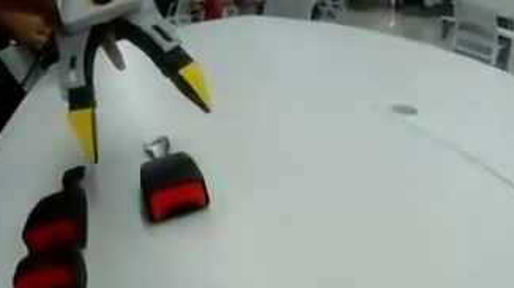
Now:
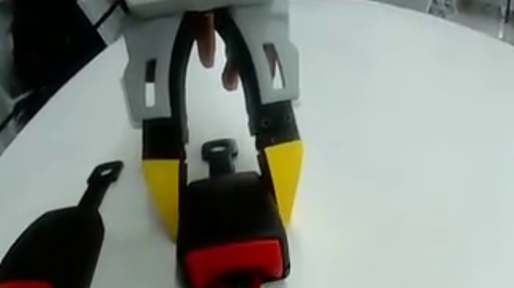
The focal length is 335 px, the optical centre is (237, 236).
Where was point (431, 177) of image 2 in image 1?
[299, 136]
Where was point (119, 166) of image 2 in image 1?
[81, 168]
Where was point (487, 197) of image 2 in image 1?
[342, 139]
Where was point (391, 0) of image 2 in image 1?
[276, 13]
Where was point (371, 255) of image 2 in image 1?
[260, 181]
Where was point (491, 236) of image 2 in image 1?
[343, 159]
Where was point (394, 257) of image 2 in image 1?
[275, 179]
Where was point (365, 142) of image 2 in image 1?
[251, 124]
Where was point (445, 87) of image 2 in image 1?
[314, 77]
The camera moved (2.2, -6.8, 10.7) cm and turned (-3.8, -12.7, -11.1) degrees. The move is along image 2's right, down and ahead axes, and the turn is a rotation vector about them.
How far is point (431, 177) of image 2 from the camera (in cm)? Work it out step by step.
Match in image 1: (299, 136)
Lens distortion: too large to triangulate
Depth ≈ 21.7 cm
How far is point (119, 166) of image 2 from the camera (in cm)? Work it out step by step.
Match in image 1: (81, 168)
Lens distortion: too large to triangulate
Depth ≈ 26.4 cm
